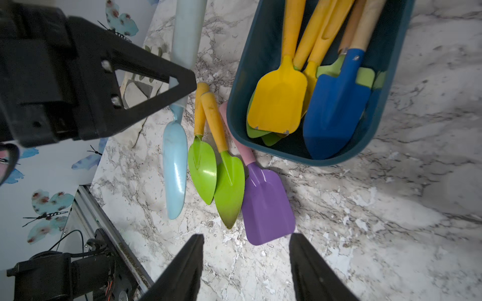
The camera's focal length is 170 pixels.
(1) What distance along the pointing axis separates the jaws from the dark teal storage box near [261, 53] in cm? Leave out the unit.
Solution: 22.2
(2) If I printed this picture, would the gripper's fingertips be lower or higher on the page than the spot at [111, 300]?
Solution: higher
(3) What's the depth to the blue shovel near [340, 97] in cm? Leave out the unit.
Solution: 19.7
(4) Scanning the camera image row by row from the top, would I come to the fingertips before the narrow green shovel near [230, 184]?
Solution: no
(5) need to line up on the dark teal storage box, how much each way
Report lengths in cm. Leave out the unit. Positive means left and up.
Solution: [-2.8, 9.4]
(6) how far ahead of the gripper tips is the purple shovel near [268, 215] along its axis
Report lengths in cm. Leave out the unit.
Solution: 10.5
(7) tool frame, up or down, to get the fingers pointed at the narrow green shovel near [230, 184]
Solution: down
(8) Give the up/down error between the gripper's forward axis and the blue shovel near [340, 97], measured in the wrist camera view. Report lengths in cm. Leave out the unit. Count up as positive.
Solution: 5.0
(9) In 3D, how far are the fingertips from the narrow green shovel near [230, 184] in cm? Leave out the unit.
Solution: 18.1
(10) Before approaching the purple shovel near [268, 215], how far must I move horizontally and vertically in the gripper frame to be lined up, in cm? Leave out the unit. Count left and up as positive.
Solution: [-3.5, -8.9]
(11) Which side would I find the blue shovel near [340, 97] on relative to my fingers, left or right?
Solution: right
